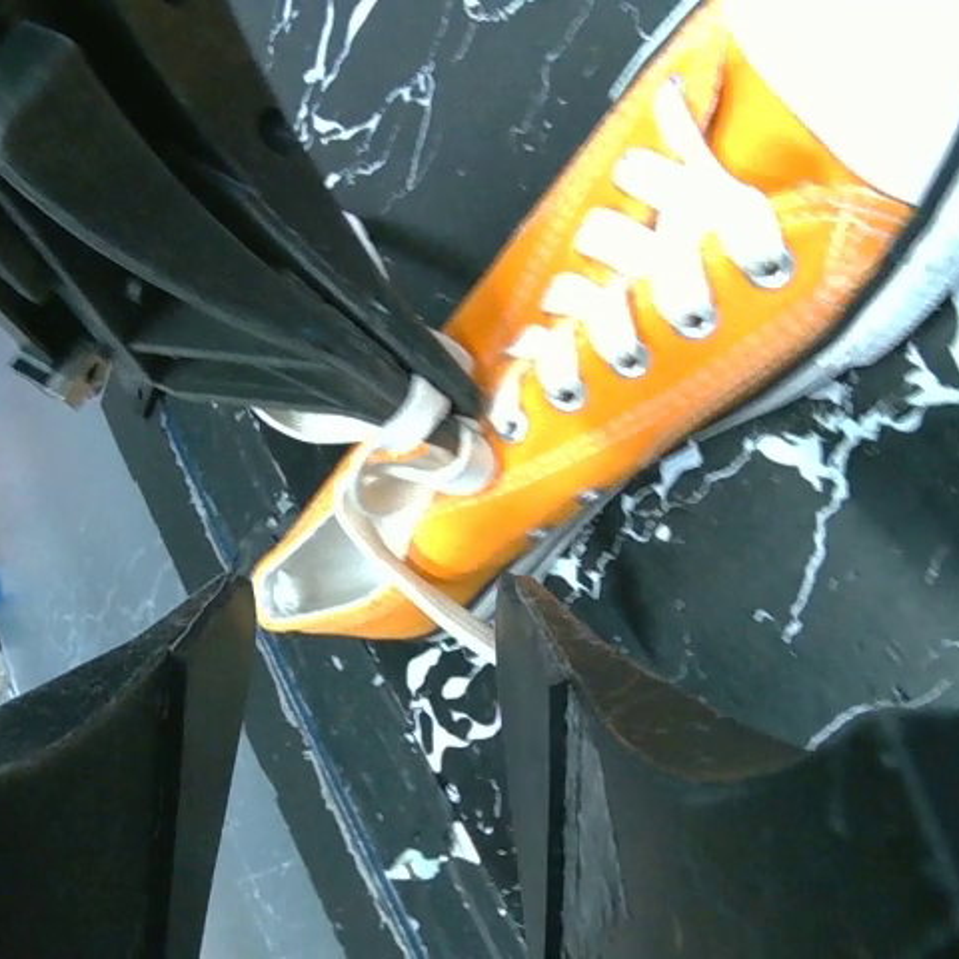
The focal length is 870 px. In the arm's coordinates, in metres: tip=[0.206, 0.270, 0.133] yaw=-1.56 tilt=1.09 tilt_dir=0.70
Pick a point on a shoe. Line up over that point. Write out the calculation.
Shoe: pixel (804, 170)
Where the gripper would land: (735, 520)
Error right in the image ≈ 0.038 m
Error up in the image ≈ 0.075 m
Image right, in the arm's axes = (cos(yaw), sin(yaw)) = (cos(-1.56), sin(-1.56)) = (0.011, -1.000)
Image up, in the arm's axes = (-sin(yaw), cos(yaw)) = (1.000, 0.011)
Move = error right * image right + error up * image up = 0.038 * (0.011, -1.000) + 0.075 * (1.000, 0.011) = (0.075, -0.037) m
New position = tip + move = (0.206, 0.270) + (0.075, -0.037) = (0.281, 0.233) m
Distance to move = sqrt(0.075^2 + (-0.037)^2) = 0.084 m
Already lined up (within 0.02 m)? 0.084 >= 0.02, so no
